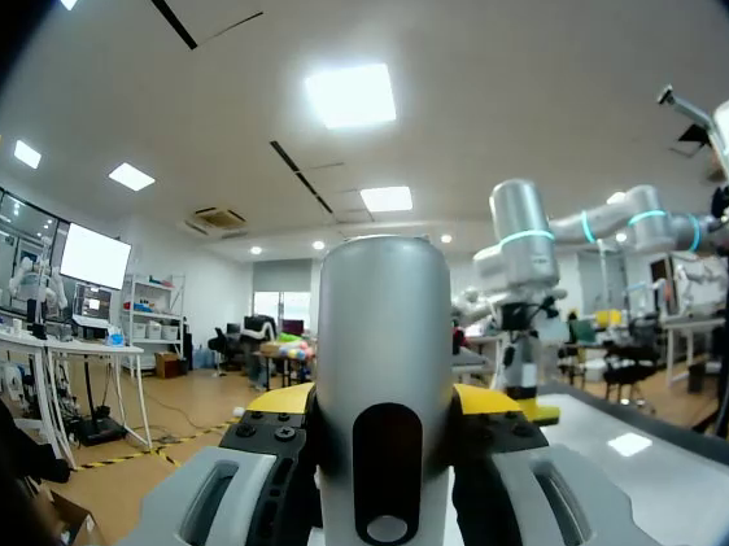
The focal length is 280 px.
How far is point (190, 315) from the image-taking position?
4.376m

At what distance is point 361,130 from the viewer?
220.3cm

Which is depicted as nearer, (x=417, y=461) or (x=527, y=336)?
(x=417, y=461)

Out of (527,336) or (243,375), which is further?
(243,375)

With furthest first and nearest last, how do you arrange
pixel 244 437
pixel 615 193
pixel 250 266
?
pixel 250 266, pixel 615 193, pixel 244 437

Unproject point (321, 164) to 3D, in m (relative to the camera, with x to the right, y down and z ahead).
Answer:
(-0.473, -1.141, 2.717)

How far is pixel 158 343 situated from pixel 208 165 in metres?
2.972

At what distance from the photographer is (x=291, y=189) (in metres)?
3.237

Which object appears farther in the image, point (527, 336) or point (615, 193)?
point (615, 193)

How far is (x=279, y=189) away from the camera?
3215 mm

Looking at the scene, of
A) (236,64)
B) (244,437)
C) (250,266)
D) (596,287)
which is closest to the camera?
(244,437)

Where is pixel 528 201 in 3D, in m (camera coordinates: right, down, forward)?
(0.274, -0.121, 0.392)

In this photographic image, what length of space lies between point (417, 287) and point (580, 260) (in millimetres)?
5558

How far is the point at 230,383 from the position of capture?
144.73 inches

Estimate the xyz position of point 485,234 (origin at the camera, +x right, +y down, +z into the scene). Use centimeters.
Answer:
(208.2, -67.3, 438.6)

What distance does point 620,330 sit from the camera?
2865mm

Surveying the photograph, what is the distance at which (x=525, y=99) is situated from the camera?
1.589 m

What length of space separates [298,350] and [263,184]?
204.2 centimetres

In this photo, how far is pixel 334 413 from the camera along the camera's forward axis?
0.257ft

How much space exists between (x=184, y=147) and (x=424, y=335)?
3.041 metres

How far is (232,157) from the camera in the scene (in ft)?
8.027

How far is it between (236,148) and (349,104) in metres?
1.263

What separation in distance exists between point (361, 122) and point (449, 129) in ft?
2.579
